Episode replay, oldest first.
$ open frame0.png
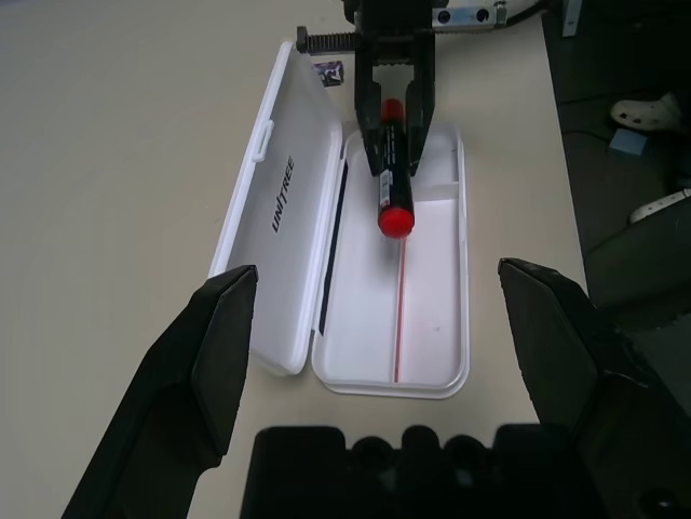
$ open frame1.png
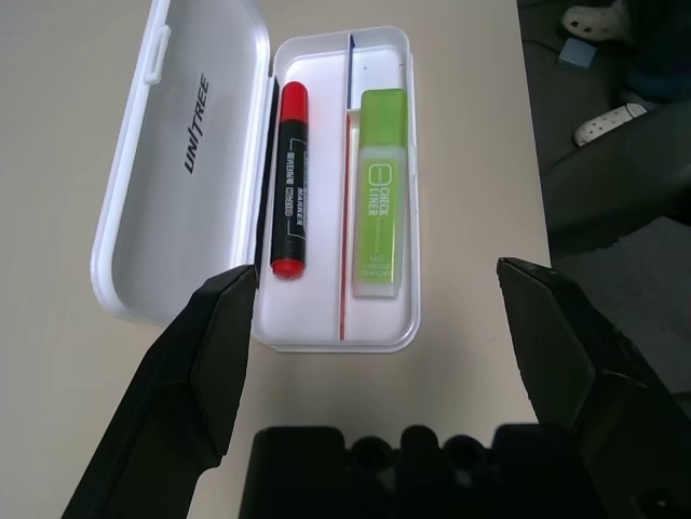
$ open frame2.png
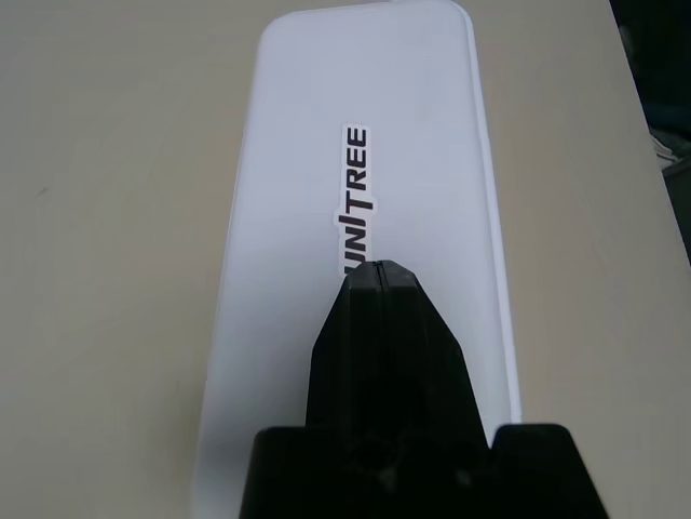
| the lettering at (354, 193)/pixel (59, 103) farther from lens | pixel (59, 103) |
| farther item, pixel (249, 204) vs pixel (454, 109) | pixel (454, 109) |
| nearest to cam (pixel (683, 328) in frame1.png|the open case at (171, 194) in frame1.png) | open case at (171, 194) in frame1.png |
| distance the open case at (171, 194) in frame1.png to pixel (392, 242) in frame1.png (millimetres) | 104 |
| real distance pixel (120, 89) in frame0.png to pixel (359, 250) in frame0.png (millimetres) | 385 |
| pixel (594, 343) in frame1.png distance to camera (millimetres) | 78 |
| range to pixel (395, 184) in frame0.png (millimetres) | 242 |
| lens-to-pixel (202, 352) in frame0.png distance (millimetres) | 86 |
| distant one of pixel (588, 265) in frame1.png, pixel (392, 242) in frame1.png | pixel (588, 265) in frame1.png |
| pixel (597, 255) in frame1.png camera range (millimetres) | 943 |
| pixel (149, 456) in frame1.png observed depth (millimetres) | 71 |
